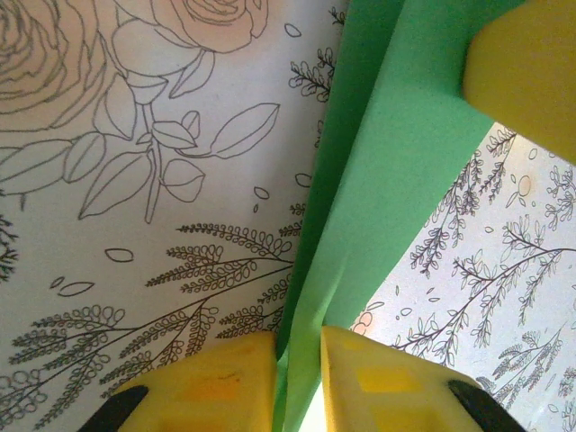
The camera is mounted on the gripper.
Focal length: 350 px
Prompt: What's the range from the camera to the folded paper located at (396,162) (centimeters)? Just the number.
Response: 9.1

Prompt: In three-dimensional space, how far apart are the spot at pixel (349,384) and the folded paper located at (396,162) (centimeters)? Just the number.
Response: 5.5

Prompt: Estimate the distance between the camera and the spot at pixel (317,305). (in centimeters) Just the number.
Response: 9.2

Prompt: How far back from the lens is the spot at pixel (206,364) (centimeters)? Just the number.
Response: 7.4

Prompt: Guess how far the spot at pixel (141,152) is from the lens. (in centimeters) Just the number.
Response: 7.3

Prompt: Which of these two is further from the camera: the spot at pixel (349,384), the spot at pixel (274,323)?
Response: spot at pixel (274,323)

